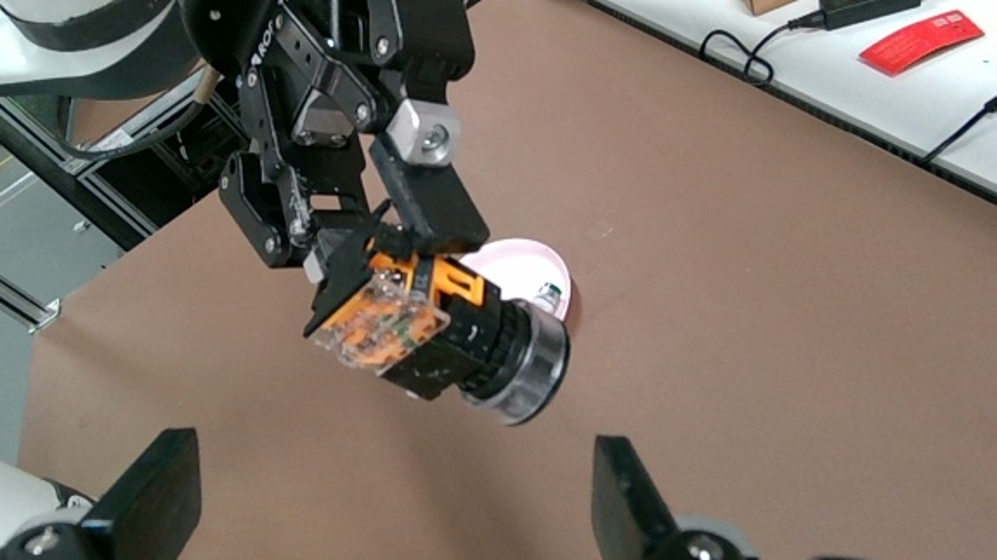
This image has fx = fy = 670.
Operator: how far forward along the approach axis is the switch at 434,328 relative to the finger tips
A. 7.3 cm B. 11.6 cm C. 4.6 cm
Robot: A.
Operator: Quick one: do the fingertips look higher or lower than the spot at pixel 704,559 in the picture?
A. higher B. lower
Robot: A.
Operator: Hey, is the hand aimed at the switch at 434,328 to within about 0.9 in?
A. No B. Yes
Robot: B.
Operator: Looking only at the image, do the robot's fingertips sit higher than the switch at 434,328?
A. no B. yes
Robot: A.
